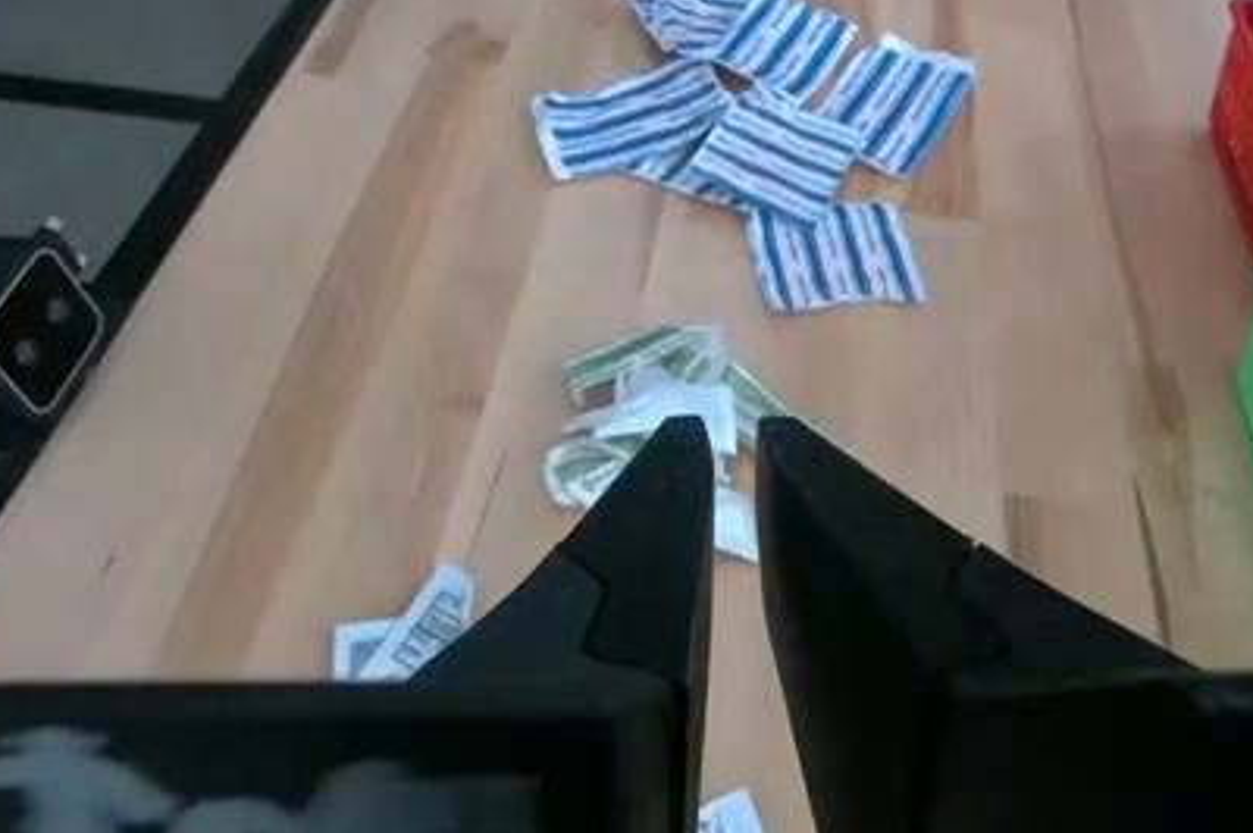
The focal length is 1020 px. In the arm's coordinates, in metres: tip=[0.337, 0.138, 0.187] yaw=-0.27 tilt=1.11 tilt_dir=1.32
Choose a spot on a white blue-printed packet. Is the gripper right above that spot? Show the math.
White blue-printed packet: at (831, 261)
Going straight down, the gripper lands: below the image
Offset right in the image ≈ 0.049 m
Offset up in the image ≈ 0.220 m
Image right, in the arm's axes = (cos(yaw), sin(yaw)) = (cos(-0.27), sin(-0.27)) = (0.964, -0.267)
Image up, in the arm's axes = (-sin(yaw), cos(yaw)) = (0.267, 0.964)
Move = offset right × image right + offset up × image up = 0.049 × (0.964, -0.267) + 0.220 × (0.267, 0.964) = (0.106, 0.199) m
New position = tip + move = (0.337, 0.138) + (0.106, 0.199) = (0.443, 0.337) m
Length of the move = √(0.106² + 0.199²) = 0.225 m
Lined up (within 0.02 m)? 0.225 ≥ 0.02, so no
